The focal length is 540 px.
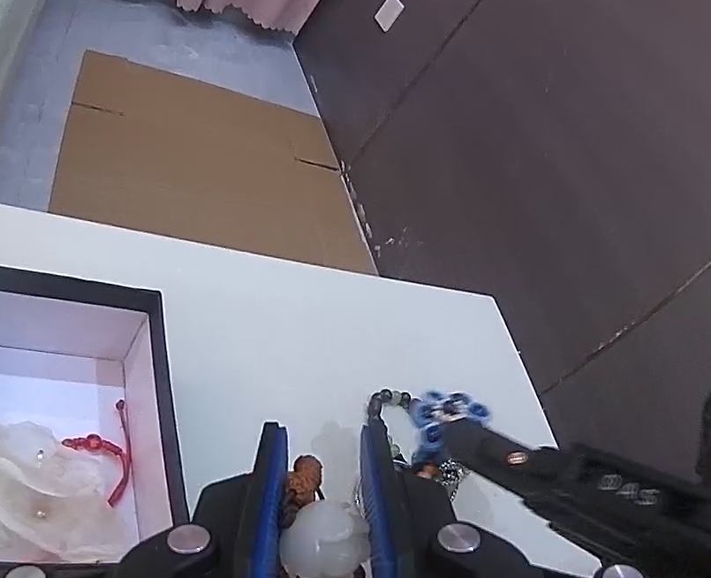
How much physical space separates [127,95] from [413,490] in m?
1.25

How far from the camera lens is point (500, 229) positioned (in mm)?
952

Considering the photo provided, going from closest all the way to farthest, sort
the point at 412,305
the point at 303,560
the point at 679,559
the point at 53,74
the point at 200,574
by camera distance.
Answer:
the point at 200,574, the point at 303,560, the point at 679,559, the point at 412,305, the point at 53,74

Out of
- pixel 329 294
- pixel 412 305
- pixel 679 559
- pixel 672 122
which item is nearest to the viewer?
pixel 679 559

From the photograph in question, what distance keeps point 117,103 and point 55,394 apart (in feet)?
3.46

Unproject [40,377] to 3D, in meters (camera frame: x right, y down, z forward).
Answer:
(-0.148, 0.042, 0.222)

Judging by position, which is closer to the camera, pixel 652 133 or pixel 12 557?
pixel 12 557

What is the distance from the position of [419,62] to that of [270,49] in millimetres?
685

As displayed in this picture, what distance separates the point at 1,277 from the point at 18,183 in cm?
79.1

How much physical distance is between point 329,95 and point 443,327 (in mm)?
1233

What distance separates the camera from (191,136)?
1150 millimetres

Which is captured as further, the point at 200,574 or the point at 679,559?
the point at 679,559

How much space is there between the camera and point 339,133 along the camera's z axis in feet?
4.71

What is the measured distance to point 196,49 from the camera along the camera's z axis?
1412 millimetres

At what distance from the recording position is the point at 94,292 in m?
0.21

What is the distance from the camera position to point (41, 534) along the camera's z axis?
162 millimetres

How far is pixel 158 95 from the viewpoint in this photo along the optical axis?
1.18 meters

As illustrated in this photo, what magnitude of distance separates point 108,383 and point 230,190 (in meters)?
0.91

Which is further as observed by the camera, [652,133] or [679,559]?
[652,133]

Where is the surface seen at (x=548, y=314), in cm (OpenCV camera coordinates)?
(31.5, 4.0, 84.4)

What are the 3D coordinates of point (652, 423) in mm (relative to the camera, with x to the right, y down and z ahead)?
(421, 187, 668)

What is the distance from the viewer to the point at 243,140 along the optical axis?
1244 mm

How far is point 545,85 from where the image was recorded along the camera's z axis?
898 mm
